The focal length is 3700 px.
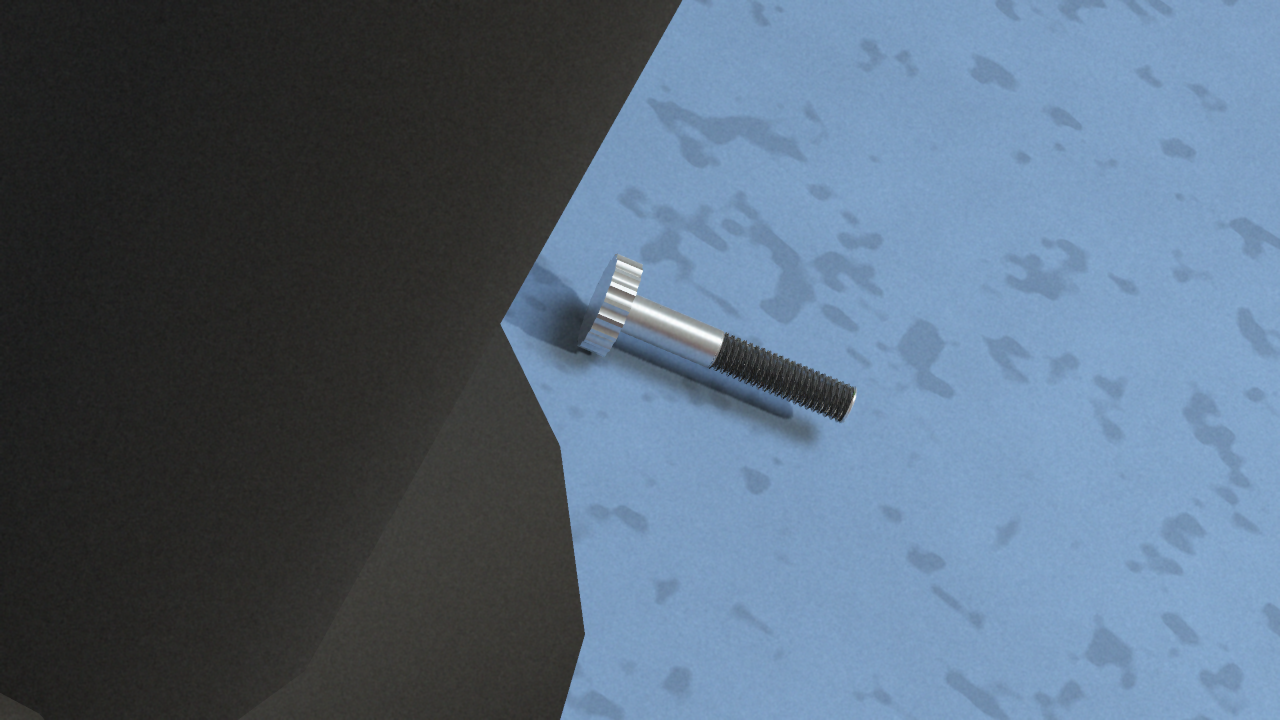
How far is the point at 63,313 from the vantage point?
24.5 cm

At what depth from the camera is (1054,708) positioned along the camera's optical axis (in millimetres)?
517

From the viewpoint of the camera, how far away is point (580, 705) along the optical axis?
0.481 metres

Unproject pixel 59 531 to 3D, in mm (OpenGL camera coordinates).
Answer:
(-41, -12, -259)

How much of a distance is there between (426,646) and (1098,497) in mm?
262

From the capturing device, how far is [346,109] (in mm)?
233

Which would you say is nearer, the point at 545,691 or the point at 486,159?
the point at 486,159

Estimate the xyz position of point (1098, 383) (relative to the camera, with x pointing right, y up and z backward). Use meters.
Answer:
(0.071, -0.004, -0.573)

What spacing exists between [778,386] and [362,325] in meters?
0.282

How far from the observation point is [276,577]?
10.67 inches

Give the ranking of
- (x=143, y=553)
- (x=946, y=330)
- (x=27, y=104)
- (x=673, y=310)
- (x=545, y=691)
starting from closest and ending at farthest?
(x=27, y=104) → (x=143, y=553) → (x=545, y=691) → (x=673, y=310) → (x=946, y=330)

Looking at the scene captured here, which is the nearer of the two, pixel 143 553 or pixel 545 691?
pixel 143 553

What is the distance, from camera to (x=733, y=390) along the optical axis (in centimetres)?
53.7

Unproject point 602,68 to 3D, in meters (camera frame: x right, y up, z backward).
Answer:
(-0.002, 0.019, -0.244)

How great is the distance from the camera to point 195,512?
26.0 centimetres

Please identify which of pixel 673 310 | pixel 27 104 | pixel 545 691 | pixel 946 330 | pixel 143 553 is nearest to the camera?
pixel 27 104

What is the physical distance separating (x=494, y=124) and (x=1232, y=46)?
0.435m

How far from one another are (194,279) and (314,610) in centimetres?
4.8

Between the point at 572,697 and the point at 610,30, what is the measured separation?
0.250 metres

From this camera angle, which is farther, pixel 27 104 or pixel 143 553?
pixel 143 553

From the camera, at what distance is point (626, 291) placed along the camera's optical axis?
1.711 feet

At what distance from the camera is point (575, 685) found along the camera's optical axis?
483mm

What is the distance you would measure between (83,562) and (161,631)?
1.1cm
